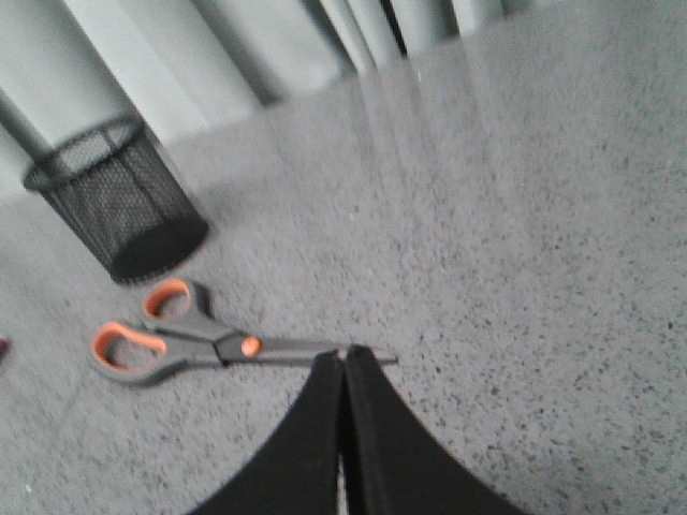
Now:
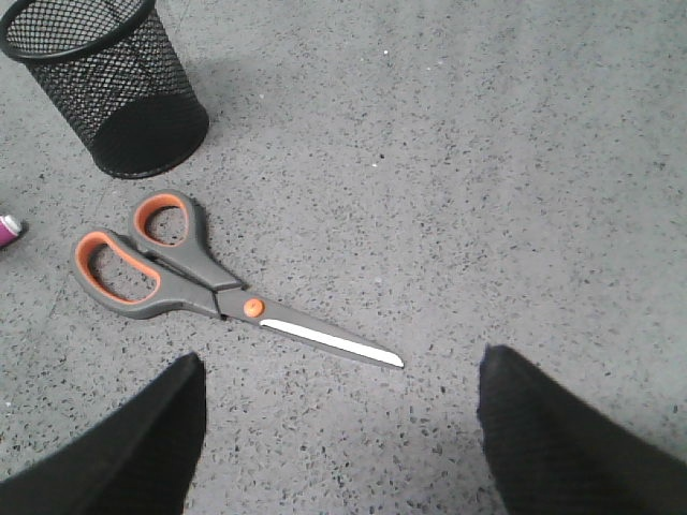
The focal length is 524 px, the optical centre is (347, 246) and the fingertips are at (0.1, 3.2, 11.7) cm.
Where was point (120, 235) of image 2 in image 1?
[132, 323]
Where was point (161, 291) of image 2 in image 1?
[167, 355]
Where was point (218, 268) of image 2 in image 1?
[218, 325]
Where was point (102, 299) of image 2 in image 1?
[114, 376]
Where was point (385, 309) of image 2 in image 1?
[375, 319]
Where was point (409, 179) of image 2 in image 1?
[383, 218]
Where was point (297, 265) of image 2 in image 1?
[290, 306]
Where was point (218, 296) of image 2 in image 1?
[218, 346]
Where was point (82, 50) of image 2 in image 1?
[83, 172]
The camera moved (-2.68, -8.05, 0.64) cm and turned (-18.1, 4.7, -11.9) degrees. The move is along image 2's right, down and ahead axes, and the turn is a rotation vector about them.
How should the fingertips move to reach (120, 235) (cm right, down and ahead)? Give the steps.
Same point in image 1: (132, 323)
Lens distortion: small
Without the rotation = (132, 323) rotated by (18.1, -4.7, 11.9) degrees = (81, 103)
Shift in y = 103 − 235 = -132 px
Pixels from centre = 103 − 246 = -143 px
Depth = (focal length × move down − pixels from centre × move ahead) ÷ shift = (524 × (-8.05) − (-143) × 0.64) ÷ (-132) = (-4218.2 − (-91.52)) ÷ (-132) = -4126.68 ÷ (-132) = 31.3 cm
Right of the camera ≈ -13.4 cm
Down from the camera ≈ -0.6 cm
Offset = (right, down, depth) − fingertips = (-13.4, -0.6, 31.3) − (0.1, 3.2, 11.7) = (-13.5, -3.8, 19.6) cm
Is that point where the fingertips would close? no
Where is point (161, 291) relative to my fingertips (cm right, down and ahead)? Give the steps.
Same point in image 1: (167, 355)
Lens distortion: small
Without the rotation = (167, 355) rotated by (18.1, -4.7, 11.9) degrees = (116, 144)
Shift in y = 144 − 291 = -147 px
Pixels from centre = 144 − 246 = -102 px
Depth = (focal length × move down − pixels from centre × move ahead) ÷ shift = (524 × (-8.05) − (-102) × 0.64) ÷ (-147) = (-4218.2 − (-65.28)) ÷ (-147) = -4152.92 ÷ (-147) = 28.3 cm
Right of the camera = (x − centre x) × depth ÷ focal length = (161 − 347) × 28.3 ÷ 524 = -10.0 cm
Down from the camera = (y − centre y) × depth ÷ focal length = (291 − 246) × 28.3 ÷ 524 = 2.4 cm
Offset = (right, down, depth) − fingertips = (-10.0, 2.4, 28.3) − (0.1, 3.2, 11.7) = (-10.1, -0.8, 16.6) cm
Is that point where the fingertips would close? no
